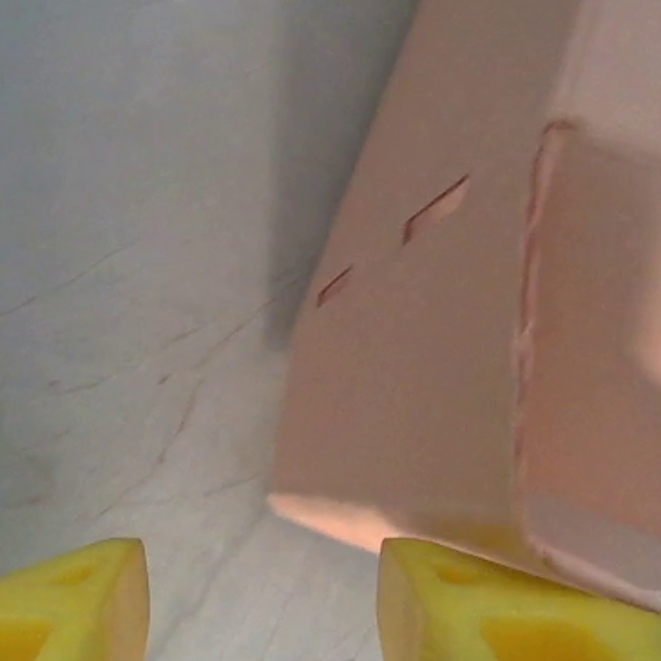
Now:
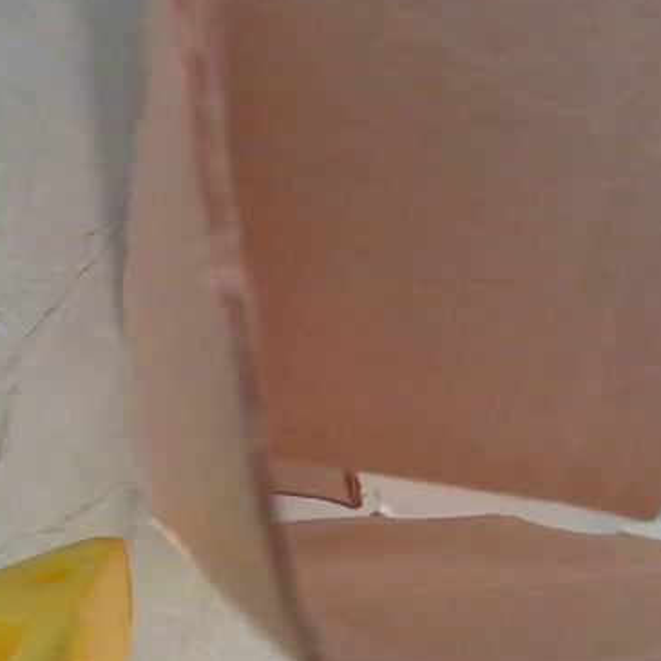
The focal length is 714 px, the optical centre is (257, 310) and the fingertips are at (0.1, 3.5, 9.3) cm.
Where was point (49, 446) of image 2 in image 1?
[218, 431]
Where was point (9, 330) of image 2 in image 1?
[207, 336]
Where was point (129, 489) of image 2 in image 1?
[265, 479]
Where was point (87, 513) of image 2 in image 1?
[233, 489]
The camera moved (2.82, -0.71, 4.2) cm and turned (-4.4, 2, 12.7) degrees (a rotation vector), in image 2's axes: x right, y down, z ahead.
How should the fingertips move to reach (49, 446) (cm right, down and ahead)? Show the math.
Same point in image 1: (218, 431)
Lens distortion: small
Without the rotation = (218, 431) rotated by (4.4, -2, -12.7) degrees = (215, 384)
Disparity in x = 215 − 49 = 166 px
Pixels from centre = 215 − 257 = -42 px
Depth = (focal length × move right − pixels from centre × move ahead) / disparity = (714 × 2.82 − (-42) × 4.2) / 166 = (2013.48 − (-176.4)) / 166 = 2189.88 / 166 = 13.2 cm
Right of the camera = (x − centre x) × depth / focal length = (49 − 257) × 13.2 / 714 = -3.8 cm
Down from the camera = (y − centre y) × depth / focal length = (446 − 310) × 13.2 / 714 = 2.5 cm
Offset = (right, down, depth) − fingertips = (-3.8, 2.5, 13.2) − (0.1, 3.5, 9.3) = (-3.9, -1.0, 3.9) cm
Would closing now pinch that exact spot? no
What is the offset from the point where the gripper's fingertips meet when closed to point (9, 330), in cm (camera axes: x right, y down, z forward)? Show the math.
Same point in image 1: (207, 336)
Lens distortion: small
Without the rotation = (207, 336) rotated by (4.4, -2, -12.7) degrees = (183, 295)
Disparity in x = 183 − 9 = 174 px
Pixels from centre = 183 − 257 = -74 px
Depth = (focal length × move right − pixels from centre × move ahead) / disparity = (714 × 2.82 − (-74) × 4.2) / 174 = (2013.48 − (-310.8)) / 174 = 2324.28 / 174 = 13.4 cm
Right of the camera = (x − centre x) × depth / focal length = (9 − 257) × 13.4 / 714 = -4.7 cm
Down from the camera = (y − centre y) × depth / focal length = (330 − 310) × 13.4 / 714 = 0.4 cm
Offset = (right, down, depth) − fingertips = (-4.7, 0.4, 13.4) − (0.1, 3.5, 9.3) = (-4.8, -3.1, 4.1) cm
Would closing now pinch that exact spot? no
